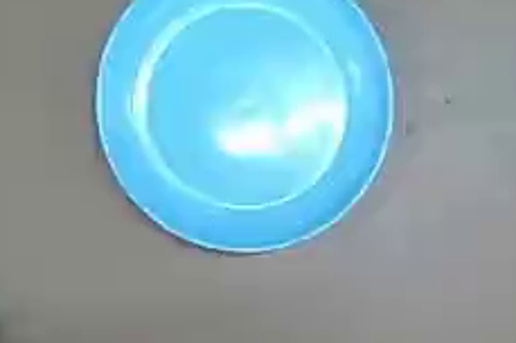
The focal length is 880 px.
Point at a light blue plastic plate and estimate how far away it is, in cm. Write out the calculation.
Position in the image: (244, 80)
Opposite edges: (98, 102), (390, 102)
Span in the image = 390 - 98 = 292 px
Physical span ~ 19.7 cm
Distance from the camera = focal length * physical span / span in the image = 880 * 19.7 / 292 = 59.4 cm
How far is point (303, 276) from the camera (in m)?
0.620
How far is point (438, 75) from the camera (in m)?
0.613
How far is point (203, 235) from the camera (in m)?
0.596
